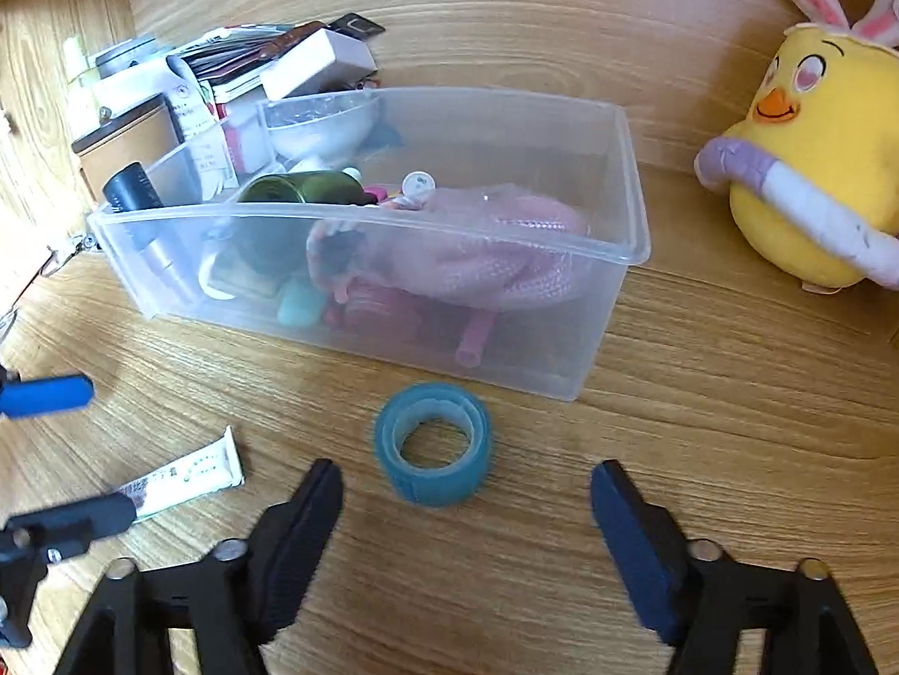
> Can you estimate how wide the blue tape roll at (447, 484) actually is in inches? Answer in a sentence.
I'd put it at 1.4 in.
